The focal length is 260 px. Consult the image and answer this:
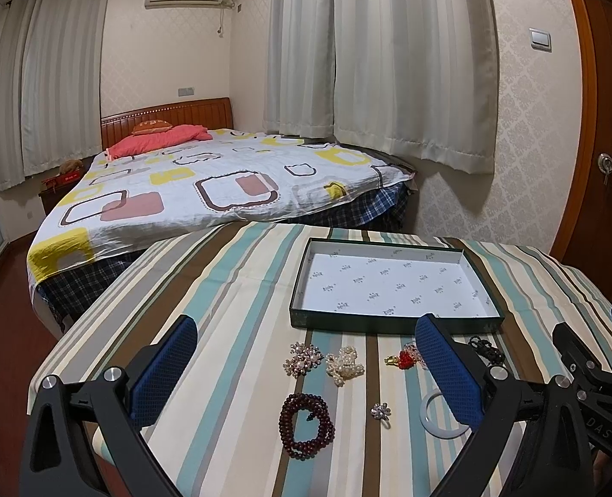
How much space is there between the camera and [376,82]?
99.0 cm

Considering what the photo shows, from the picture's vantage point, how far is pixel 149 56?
5.686 ft

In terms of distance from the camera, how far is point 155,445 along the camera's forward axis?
0.619 feet

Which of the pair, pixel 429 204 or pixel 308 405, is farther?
pixel 429 204

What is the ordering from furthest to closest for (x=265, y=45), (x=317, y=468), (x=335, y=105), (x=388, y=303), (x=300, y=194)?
(x=265, y=45)
(x=335, y=105)
(x=300, y=194)
(x=388, y=303)
(x=317, y=468)

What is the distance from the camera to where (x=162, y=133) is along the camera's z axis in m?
1.845

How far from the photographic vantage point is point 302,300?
0.415m

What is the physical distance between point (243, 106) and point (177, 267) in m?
2.387

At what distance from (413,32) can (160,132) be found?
6.576 ft

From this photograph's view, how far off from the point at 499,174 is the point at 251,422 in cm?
110.8

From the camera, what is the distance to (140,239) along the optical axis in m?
0.584

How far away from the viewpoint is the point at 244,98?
2278mm

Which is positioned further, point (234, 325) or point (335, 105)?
point (335, 105)

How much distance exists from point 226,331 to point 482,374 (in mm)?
342

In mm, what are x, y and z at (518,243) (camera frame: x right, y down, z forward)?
(860, -14, 819)

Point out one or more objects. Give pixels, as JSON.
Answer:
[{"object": "dark red bead bracelet", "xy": [305, 425]}]

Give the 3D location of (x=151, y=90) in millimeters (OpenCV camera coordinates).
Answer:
(-1528, -1546, 1940)

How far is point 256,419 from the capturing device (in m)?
0.239
